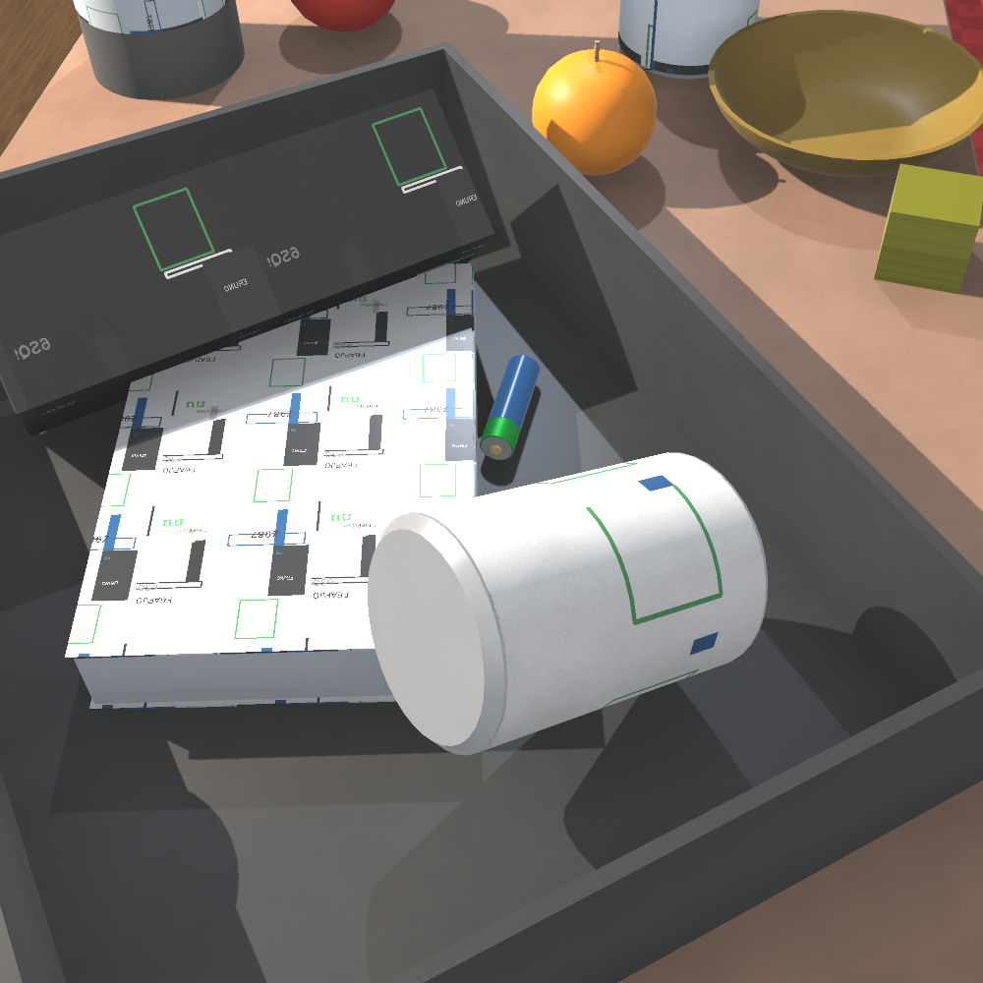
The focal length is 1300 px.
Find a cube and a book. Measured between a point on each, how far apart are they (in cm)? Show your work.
Cube: at (930, 228), depth ≈ 58.2 cm
Book: at (275, 502), depth ≈ 47.9 cm
Difference in the image plane ≈ 30.2 cm
Depth difference = 58.2 - 47.9 = 10.3 cm
Straight-line distance = √(difference in the image plane² + depth difference²) = √(30.2² + 10.3²) = 31.9 cm
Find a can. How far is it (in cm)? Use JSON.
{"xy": [563, 597], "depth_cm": 36.8}
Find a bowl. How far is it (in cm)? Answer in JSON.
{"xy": [847, 91], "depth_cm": 71.1}
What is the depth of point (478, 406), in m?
0.56
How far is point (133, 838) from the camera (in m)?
0.43
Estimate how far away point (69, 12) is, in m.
1.25
